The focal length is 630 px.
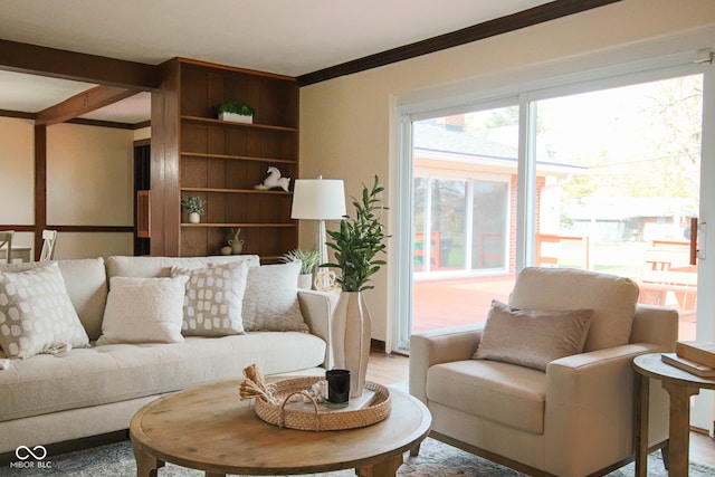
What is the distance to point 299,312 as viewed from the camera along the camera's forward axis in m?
3.84

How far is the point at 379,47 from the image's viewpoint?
16.9ft

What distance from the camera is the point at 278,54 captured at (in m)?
5.43

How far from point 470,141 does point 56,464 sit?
11.4ft

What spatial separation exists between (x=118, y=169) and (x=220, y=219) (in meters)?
4.05

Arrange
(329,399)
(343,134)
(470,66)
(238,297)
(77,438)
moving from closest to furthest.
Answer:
1. (329,399)
2. (77,438)
3. (238,297)
4. (470,66)
5. (343,134)

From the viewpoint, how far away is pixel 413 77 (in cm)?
509

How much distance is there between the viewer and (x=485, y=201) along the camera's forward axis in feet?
15.7

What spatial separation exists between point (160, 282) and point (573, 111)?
2780 mm

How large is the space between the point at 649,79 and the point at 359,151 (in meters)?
2.58

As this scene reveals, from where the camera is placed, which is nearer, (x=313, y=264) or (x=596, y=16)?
(x=596, y=16)

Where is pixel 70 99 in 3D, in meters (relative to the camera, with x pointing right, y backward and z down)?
(-3.43, -7.58, -1.66)

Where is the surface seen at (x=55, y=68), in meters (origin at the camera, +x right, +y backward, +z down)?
(-2.54, -5.32, -1.43)

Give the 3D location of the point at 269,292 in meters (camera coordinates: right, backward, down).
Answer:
(-0.52, -3.78, 0.32)

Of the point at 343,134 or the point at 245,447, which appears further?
the point at 343,134

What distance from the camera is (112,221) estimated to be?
9398 millimetres

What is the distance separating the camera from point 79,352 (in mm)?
3008

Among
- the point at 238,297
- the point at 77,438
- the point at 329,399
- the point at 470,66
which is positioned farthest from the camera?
the point at 470,66

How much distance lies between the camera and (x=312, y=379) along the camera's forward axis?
2459 millimetres

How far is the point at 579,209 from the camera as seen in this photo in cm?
417

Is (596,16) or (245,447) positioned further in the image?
(596,16)

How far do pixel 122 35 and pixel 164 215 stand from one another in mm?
1660

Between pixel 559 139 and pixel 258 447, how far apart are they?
3162 millimetres
